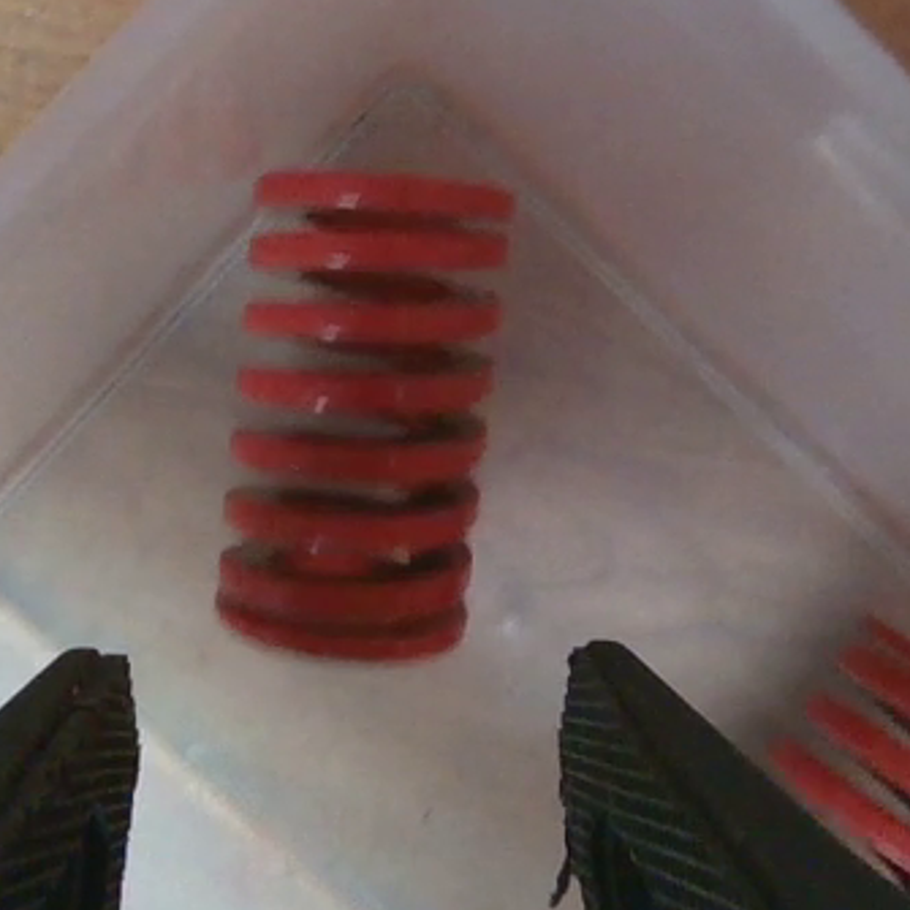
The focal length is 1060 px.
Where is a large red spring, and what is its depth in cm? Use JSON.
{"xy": [346, 566], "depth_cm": 11.0}
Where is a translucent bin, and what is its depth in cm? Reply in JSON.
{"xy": [819, 384], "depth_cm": 14.1}
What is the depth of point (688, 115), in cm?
13.7
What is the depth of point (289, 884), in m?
0.147
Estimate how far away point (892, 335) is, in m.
0.141
